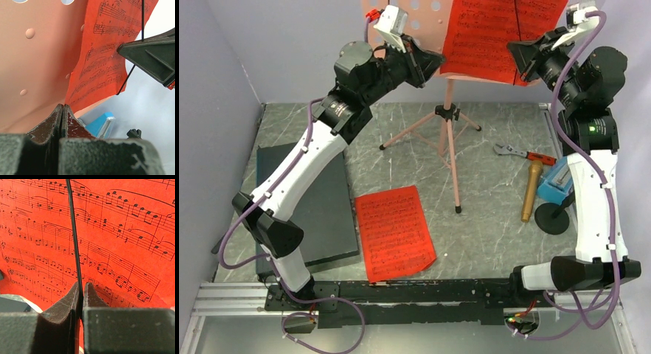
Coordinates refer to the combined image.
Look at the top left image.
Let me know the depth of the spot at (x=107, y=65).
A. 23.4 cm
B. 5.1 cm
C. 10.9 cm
A
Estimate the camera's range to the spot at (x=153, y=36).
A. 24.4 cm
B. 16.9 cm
A
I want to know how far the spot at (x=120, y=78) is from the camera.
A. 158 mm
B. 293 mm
B
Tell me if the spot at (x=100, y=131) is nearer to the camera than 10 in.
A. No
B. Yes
A
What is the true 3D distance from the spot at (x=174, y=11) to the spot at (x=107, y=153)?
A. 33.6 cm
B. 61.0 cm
B
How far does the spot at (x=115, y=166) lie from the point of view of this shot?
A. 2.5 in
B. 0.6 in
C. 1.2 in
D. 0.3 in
C
